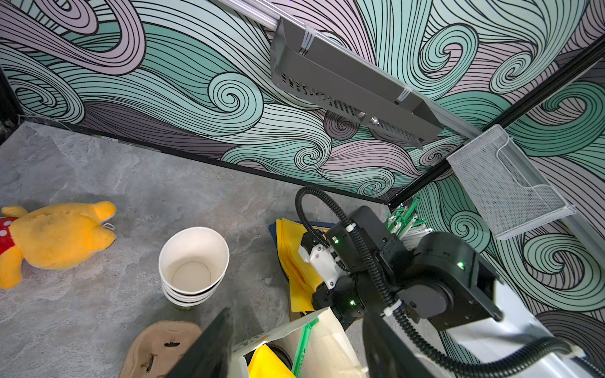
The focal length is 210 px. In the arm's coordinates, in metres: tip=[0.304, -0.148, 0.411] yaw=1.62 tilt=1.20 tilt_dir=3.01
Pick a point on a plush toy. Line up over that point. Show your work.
Plush toy: at (55, 237)
Going straight down, the gripper lands at: (198, 369)
Offset right in the image ≈ -0.256 m
Offset up in the image ≈ 0.148 m
Image right, in the arm's axes = (cos(yaw), sin(yaw)) = (cos(1.62), sin(1.62)) = (-0.049, 0.999)
Image up, in the arm's axes = (-sin(yaw), cos(yaw)) = (-0.999, -0.049)
Move = offset right × image right + offset up × image up = -0.256 × (-0.049, 0.999) + 0.148 × (-0.999, -0.049) = (-0.135, -0.263) m
Goal = tip + move = (0.304, -0.148) + (-0.135, -0.263) = (0.169, -0.411) m
Distance to move = √((-0.135)² + (-0.263)²) = 0.296 m
Lined up before the move (within 0.02 m)? 0.296 ≥ 0.02, so no
